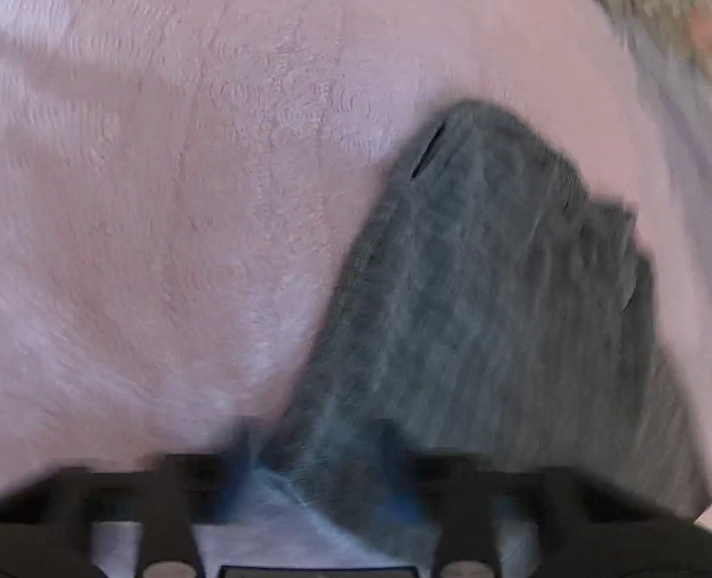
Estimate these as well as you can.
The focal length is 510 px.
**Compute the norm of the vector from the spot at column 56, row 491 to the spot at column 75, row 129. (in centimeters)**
11 centimeters.

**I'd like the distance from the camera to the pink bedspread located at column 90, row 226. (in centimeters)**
13 centimeters.

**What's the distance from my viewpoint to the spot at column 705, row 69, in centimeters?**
138 centimeters.

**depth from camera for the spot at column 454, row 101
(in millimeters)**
294 millimeters.

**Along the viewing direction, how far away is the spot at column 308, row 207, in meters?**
0.19 meters.

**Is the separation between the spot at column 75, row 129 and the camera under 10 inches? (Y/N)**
Y.

